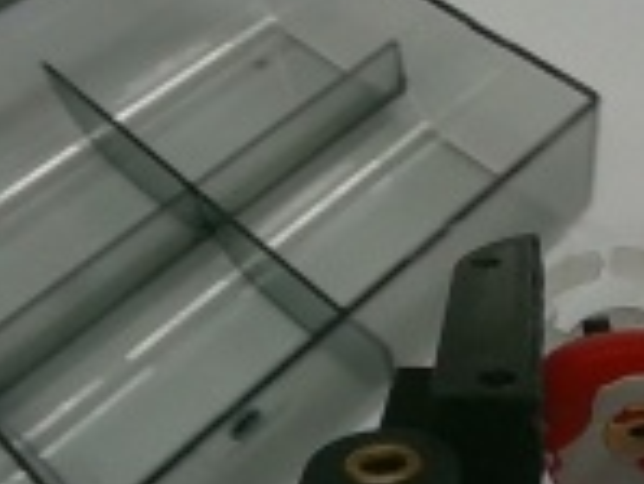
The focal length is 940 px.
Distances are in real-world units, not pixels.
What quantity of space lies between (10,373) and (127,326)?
25 millimetres

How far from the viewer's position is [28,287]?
231mm

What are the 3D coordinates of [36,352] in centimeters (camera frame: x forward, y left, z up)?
(21.6, 5.9, -2.4)

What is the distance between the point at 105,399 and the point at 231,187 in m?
0.055

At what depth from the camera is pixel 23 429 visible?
0.208 m

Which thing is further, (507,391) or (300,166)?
(300,166)

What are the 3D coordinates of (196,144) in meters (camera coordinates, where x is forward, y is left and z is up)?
(0.248, 0.029, 0.024)

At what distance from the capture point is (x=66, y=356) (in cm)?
21.5

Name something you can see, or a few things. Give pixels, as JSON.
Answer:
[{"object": "clear grey compartment box", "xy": [49, 265]}]

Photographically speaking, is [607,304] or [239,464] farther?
[239,464]

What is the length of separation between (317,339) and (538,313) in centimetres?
7.4

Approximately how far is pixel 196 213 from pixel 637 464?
0.149 m

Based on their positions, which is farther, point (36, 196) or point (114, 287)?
point (36, 196)

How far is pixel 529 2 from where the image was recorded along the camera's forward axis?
0.263 metres

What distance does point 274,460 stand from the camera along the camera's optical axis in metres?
0.176

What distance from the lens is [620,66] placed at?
9.52 inches

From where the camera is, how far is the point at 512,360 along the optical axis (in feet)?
0.253

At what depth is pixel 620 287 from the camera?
0.303 ft
